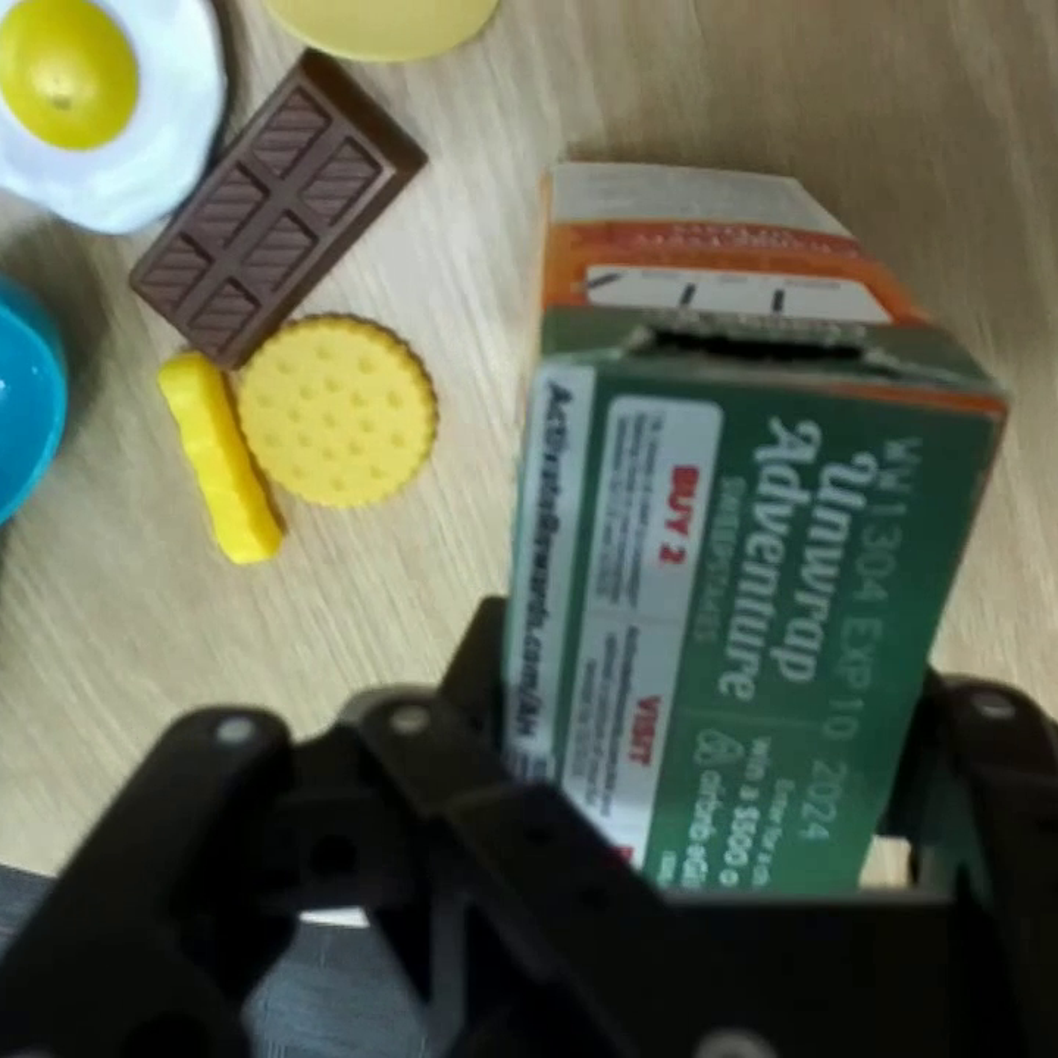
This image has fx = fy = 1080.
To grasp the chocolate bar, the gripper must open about three centimetres.
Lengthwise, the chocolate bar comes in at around seven centimetres.
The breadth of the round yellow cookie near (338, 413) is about five centimetres.
